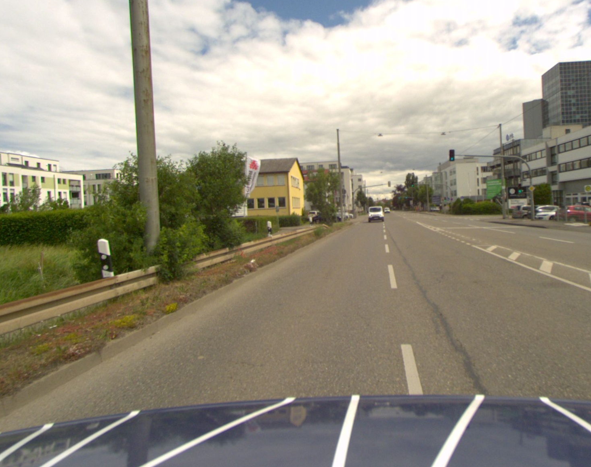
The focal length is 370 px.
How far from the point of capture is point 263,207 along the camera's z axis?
6921 cm

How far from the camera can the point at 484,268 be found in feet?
29.6

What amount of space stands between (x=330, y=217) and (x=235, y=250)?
20.2 meters

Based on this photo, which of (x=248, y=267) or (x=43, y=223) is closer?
(x=248, y=267)

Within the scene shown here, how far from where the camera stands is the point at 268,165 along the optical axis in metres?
58.1

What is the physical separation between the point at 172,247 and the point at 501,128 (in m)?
38.8

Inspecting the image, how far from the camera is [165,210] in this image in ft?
25.4

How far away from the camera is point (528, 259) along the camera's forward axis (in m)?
9.88

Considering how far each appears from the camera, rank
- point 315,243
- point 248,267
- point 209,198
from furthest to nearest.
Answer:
point 315,243 → point 248,267 → point 209,198

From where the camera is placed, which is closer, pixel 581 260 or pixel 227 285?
pixel 227 285

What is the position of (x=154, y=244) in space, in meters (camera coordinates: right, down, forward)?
(-2.40, 0.18, 7.03)

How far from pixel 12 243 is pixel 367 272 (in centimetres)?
3985

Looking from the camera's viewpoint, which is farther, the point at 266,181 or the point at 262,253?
the point at 266,181

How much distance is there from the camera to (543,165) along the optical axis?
65.1 meters

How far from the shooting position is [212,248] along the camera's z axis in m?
9.65

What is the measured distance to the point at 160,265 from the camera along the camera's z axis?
6.82 meters

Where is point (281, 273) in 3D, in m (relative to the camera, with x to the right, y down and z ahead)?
(-0.29, 1.07, 10.36)

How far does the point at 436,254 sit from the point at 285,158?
169ft

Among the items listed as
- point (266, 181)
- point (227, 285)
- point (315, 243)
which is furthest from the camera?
point (266, 181)

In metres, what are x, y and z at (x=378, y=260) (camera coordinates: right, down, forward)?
(2.69, 0.86, 11.45)

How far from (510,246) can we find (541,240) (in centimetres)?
310

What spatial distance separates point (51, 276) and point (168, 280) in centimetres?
854

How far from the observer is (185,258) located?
23.9 ft
